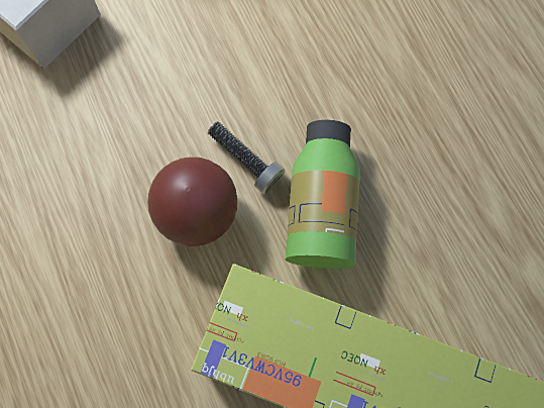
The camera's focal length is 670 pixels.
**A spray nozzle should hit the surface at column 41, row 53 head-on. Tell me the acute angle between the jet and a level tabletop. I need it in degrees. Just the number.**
0

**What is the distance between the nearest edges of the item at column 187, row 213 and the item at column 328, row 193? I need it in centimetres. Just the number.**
3.4

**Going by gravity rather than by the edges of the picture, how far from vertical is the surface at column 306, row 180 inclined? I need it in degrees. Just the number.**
53

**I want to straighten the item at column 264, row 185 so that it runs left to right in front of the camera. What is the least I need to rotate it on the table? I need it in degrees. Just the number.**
43

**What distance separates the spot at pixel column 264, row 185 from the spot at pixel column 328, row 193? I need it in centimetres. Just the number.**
4.9

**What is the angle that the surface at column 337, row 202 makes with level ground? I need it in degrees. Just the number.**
19

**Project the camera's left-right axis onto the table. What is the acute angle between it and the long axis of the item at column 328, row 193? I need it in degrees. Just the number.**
85

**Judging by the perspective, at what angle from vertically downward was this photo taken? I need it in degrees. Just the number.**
15

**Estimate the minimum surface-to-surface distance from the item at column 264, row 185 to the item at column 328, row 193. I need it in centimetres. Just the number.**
0.6

